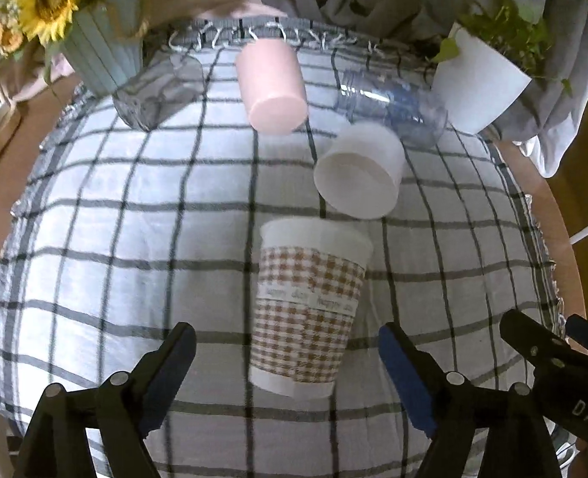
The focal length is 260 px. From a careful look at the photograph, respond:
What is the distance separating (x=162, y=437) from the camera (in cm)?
12.9

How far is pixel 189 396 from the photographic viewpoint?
0.482 ft

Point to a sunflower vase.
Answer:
[98,50]

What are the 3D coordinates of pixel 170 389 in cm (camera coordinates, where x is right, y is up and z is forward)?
(-4.4, -5.3, 7.4)

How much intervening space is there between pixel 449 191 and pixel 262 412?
28.5 centimetres

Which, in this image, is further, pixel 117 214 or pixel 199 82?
pixel 199 82

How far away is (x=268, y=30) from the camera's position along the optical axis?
13.27 inches

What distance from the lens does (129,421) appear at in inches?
1.81

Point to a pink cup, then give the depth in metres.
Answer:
[273,88], 0.210 metres

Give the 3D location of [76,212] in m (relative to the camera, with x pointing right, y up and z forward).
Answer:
(-0.212, 0.030, 0.191)

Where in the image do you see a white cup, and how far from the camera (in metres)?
(358, 169), 0.183 metres

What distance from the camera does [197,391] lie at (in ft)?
0.490

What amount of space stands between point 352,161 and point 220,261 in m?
0.122

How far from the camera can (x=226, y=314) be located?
0.578 feet

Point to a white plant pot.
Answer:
(482,80)

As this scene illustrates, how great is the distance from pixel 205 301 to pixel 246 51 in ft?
0.848

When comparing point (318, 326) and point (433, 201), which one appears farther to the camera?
point (433, 201)

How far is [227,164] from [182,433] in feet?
0.744

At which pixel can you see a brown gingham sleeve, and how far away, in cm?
(307, 311), 12.6 cm

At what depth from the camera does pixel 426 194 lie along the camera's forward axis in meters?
0.250

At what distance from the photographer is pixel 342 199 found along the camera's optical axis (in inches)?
8.51

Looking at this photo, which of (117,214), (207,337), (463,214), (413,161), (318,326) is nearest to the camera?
(318,326)

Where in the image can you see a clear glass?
(157, 92)
